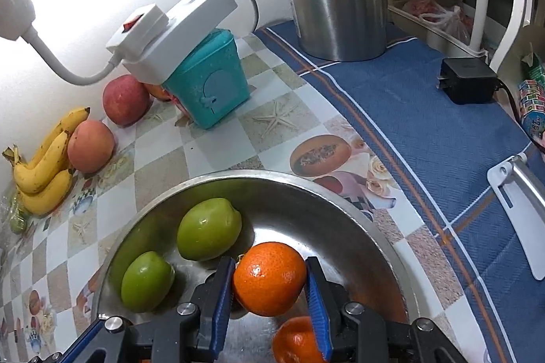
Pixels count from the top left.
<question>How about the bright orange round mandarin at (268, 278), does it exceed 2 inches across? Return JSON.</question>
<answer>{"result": false}</answer>
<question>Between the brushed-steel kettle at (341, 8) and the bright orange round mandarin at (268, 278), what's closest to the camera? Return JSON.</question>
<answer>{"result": "bright orange round mandarin"}</answer>
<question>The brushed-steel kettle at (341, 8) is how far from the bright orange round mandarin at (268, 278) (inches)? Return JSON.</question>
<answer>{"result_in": 11.0}</answer>
